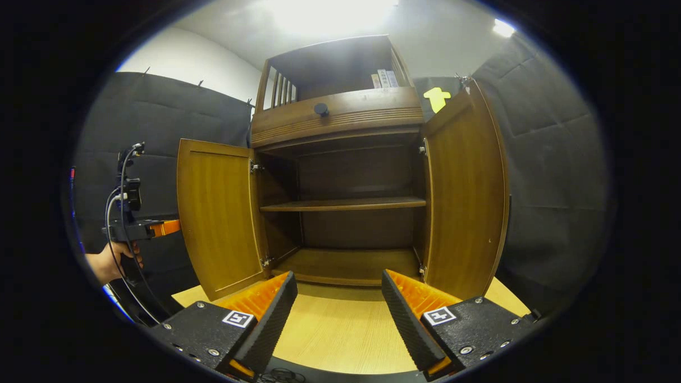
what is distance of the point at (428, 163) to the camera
In this image, the depth of the point at (428, 163) is roughly 43 centimeters.

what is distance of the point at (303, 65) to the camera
In this image, the depth of the point at (303, 65) is roughly 66 centimeters.

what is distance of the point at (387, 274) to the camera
In this image, the depth of the point at (387, 274) is roughly 13 centimeters.

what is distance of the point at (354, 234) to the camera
In this image, the depth of the point at (354, 234) is roughly 83 centimeters.

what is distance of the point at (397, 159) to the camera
In this image, the depth of the point at (397, 159) is roughly 74 centimeters.

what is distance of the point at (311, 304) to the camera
In this image, the depth of the point at (311, 304) is roughly 51 centimeters.

